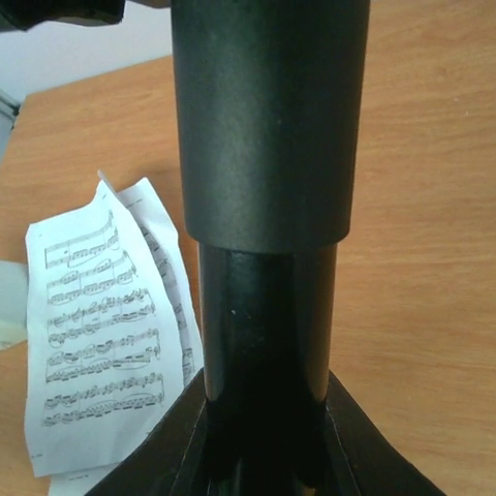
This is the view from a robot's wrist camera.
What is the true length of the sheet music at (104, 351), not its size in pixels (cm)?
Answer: about 28.6 cm
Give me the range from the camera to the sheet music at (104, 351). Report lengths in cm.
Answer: about 44.2 cm
